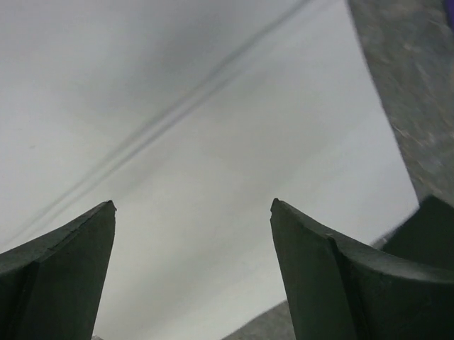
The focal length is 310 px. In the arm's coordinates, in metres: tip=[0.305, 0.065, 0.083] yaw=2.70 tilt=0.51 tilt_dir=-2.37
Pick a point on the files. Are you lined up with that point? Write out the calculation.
Files: at (104, 92)
Going straight down, the gripper lands at: (174, 159)
Gap right in the picture ≈ -0.041 m
Gap up in the picture ≈ 0.048 m
Picture right, in the arm's axes = (cos(yaw), sin(yaw)) = (cos(2.70), sin(2.70)) = (-0.904, 0.427)
Picture up, in the arm's axes = (-sin(yaw), cos(yaw)) = (-0.427, -0.904)
Move = gap right × picture right + gap up × picture up = -0.041 × (-0.904, 0.427) + 0.048 × (-0.427, -0.904) = (0.017, -0.061) m
Target = tip + move = (0.305, 0.065) + (0.017, -0.061) = (0.322, 0.004) m
Distance to move = √(0.017² + (-0.061)²) = 0.063 m
Lined up (within 0.02 m)? 0.063 ≥ 0.02, so no
